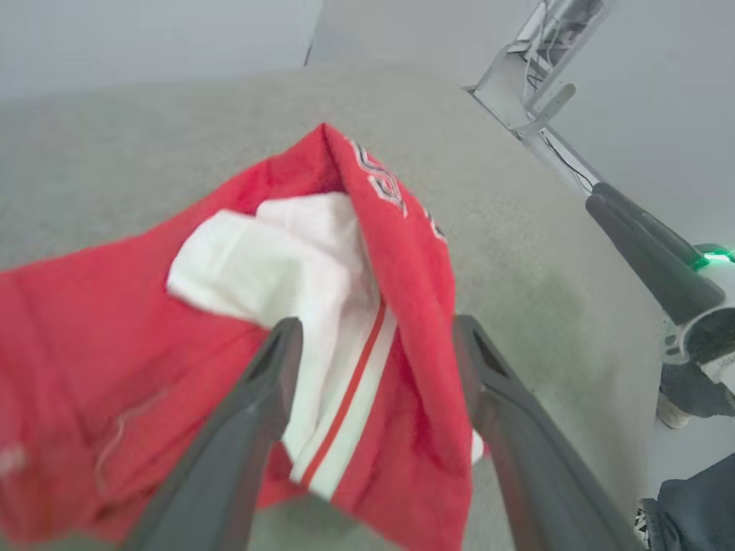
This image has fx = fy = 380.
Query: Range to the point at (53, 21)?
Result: 11.5 inches.
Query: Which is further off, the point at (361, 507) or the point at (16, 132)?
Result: The point at (16, 132).
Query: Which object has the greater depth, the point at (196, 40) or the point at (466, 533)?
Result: The point at (196, 40).
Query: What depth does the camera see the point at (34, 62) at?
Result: 12.0 inches.
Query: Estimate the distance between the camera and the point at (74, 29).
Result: 12.1 inches.
